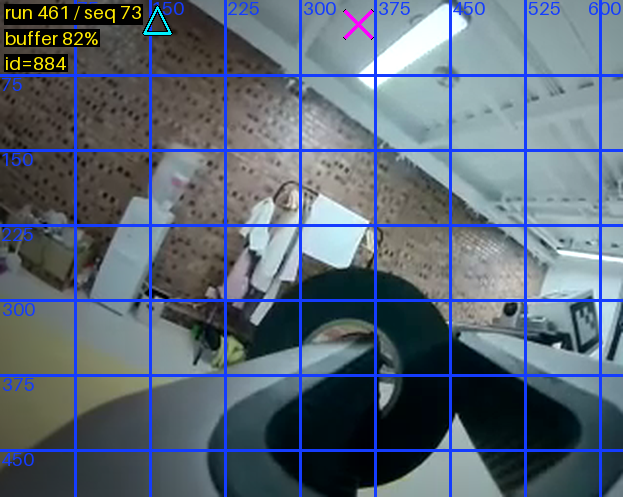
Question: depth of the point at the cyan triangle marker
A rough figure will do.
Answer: 2.2 meters.

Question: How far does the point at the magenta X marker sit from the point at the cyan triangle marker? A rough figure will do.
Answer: 1.9 meters.

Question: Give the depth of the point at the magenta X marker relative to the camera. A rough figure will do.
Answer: 2.0 meters.

